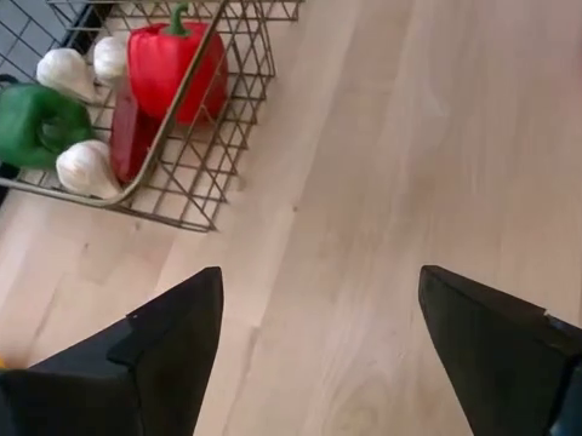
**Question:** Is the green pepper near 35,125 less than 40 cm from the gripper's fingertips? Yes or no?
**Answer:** Yes.

